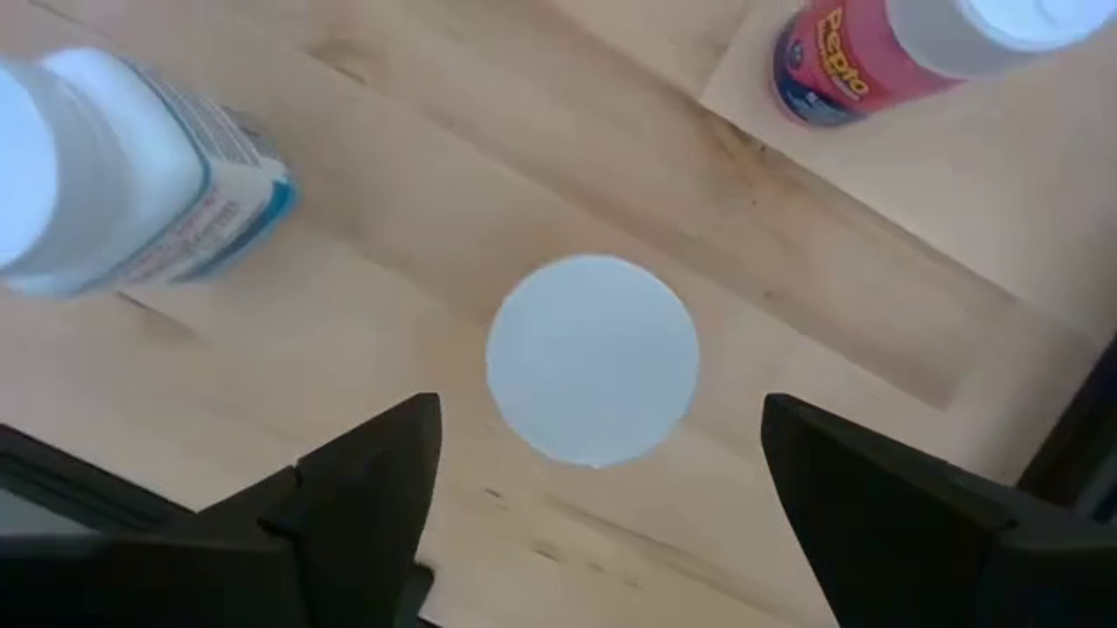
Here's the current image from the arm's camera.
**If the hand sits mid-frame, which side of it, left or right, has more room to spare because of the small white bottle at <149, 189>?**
right

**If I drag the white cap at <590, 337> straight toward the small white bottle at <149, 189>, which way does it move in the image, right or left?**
left

